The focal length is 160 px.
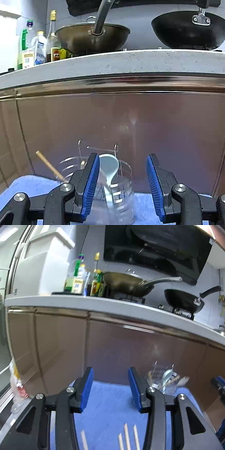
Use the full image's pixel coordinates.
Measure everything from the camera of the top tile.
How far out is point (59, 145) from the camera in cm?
40.7

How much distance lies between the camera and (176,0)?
25.60 inches

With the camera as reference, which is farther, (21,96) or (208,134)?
(21,96)

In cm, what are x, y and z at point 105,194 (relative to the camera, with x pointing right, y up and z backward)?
(-1.5, -14.8, -25.9)

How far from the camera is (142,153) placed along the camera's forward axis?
0.343 m

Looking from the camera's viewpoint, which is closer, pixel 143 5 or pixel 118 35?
pixel 118 35

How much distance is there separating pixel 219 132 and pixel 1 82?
630mm

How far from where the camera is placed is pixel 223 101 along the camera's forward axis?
26.5 centimetres

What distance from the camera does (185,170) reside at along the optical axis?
0.323m

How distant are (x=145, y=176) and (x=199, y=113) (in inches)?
7.60

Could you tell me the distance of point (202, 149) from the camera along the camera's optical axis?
0.300m

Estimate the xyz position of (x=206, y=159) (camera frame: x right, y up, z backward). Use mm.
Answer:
(213, -106, -302)

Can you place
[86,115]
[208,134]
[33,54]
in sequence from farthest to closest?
[33,54] > [86,115] > [208,134]

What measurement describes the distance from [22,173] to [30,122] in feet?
0.807

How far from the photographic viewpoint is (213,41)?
1.394 feet

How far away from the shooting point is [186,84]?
0.280m

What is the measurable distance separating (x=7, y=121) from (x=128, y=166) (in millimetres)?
422
